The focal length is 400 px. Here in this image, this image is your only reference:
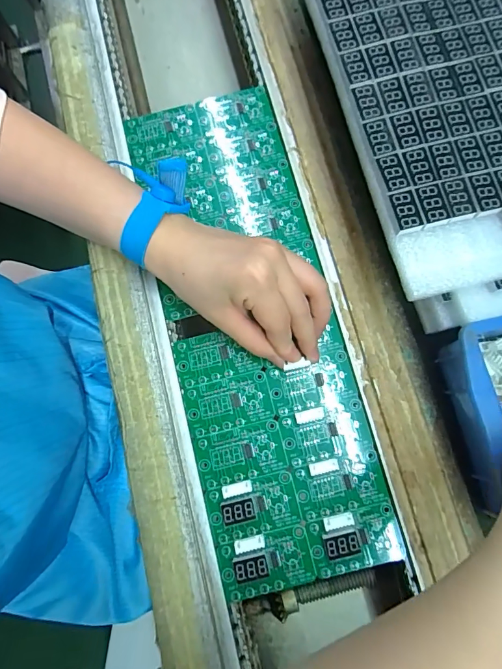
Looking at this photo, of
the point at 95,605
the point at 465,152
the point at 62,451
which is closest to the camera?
the point at 465,152

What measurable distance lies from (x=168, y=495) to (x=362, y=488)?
0.136 metres

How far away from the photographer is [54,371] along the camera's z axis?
1.050 feet

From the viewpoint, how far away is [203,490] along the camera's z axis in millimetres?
287

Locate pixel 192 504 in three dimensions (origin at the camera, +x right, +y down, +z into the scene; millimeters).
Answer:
(-41, 119, 279)

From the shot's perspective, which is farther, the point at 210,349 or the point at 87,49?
the point at 87,49

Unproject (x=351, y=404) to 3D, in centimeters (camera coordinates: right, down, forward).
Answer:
(7.4, 5.2, 29.3)

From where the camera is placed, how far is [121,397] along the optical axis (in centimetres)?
29.1

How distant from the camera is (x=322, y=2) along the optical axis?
0.253 metres

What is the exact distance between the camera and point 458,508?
0.267 metres

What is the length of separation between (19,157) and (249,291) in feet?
0.583

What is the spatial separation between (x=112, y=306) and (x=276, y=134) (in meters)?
0.198

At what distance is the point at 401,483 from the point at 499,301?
136mm

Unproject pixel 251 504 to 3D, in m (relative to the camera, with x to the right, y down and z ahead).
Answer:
(0.001, 0.119, 0.279)

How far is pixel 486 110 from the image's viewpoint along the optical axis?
233 millimetres

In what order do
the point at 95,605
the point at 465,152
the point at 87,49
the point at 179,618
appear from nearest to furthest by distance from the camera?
the point at 465,152 < the point at 179,618 < the point at 87,49 < the point at 95,605

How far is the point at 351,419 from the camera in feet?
0.955

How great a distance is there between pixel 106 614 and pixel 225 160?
48.7 centimetres

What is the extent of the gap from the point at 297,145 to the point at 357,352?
0.175 meters

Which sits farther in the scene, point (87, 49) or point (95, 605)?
point (95, 605)

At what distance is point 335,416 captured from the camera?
293mm

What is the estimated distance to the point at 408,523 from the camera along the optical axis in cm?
27.3

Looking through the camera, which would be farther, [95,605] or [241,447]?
[95,605]
